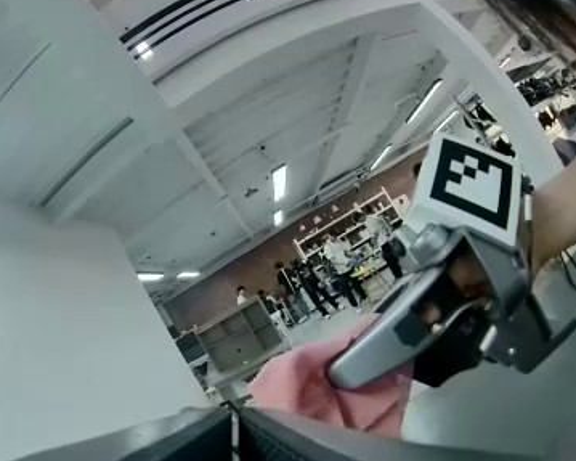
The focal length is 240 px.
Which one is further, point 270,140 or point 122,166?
point 270,140

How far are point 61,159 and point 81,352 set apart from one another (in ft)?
4.593

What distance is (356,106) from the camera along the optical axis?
326.5cm

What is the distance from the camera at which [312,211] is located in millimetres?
4874

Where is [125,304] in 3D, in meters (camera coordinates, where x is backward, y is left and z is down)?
(-1.794, 1.459, 0.630)

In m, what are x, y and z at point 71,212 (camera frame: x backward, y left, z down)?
(-1.498, 1.714, -0.237)

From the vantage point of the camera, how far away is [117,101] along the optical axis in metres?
1.174

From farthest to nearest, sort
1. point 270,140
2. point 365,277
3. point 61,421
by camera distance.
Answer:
point 365,277 → point 270,140 → point 61,421

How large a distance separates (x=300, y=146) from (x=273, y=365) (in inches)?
144.32

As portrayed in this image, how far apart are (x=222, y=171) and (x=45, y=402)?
9.473 ft

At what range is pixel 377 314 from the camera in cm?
18.7

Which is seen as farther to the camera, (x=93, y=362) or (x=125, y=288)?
(x=125, y=288)

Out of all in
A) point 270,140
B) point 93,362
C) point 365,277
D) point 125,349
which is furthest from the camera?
point 365,277

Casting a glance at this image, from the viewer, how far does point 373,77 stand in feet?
10.048

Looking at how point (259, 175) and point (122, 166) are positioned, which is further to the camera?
point (259, 175)

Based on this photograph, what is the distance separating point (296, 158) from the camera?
144.26 inches

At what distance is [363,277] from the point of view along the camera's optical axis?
4.365 m

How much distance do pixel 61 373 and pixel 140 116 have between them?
1.658 meters

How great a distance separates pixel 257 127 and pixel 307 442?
2936 mm

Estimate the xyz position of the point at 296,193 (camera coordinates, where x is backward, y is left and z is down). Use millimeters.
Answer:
(-4976, -166, -737)

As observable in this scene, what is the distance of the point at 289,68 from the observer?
7.209 feet

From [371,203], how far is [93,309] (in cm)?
489.7

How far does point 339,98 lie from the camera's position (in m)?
3.151
